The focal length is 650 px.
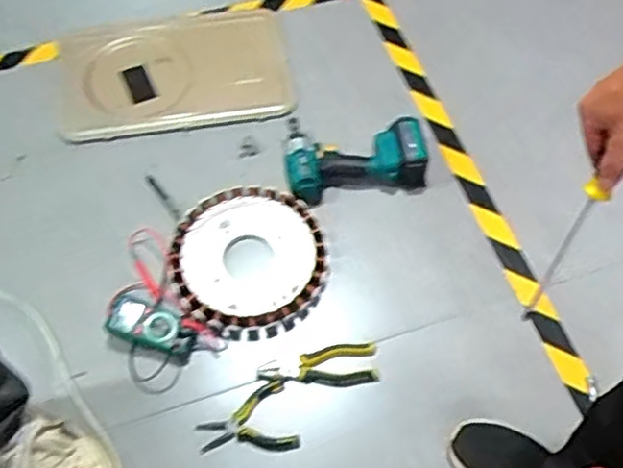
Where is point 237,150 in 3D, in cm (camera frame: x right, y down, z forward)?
(-14.3, -16.1, 125.8)

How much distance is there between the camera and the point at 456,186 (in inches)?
47.81

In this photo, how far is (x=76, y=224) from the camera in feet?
3.902

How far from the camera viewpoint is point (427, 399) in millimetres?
1028

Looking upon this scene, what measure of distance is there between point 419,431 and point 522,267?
0.348m

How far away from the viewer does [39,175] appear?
1197 millimetres

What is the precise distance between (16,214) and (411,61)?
0.824 meters

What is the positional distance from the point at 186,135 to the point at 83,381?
50.0 cm

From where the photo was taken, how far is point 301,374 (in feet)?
3.405

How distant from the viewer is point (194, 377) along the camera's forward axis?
3.413 feet

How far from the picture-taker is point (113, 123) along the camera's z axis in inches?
49.62

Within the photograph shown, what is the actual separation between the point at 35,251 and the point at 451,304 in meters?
0.732

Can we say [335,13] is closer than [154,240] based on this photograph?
No

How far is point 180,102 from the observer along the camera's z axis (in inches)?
51.16

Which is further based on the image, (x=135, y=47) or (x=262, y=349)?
(x=135, y=47)

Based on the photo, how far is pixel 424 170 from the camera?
3.928 feet

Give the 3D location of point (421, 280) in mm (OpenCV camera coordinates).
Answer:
(192, 80, 1135)

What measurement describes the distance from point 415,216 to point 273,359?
0.372 meters

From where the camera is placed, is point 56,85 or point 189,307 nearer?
point 189,307

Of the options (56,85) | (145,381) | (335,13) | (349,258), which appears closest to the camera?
(145,381)

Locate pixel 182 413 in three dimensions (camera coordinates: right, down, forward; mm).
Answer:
(-199, 277, 1013)

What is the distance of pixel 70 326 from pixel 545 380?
77.5 centimetres

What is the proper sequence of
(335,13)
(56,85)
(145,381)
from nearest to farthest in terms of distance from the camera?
(145,381) → (56,85) → (335,13)
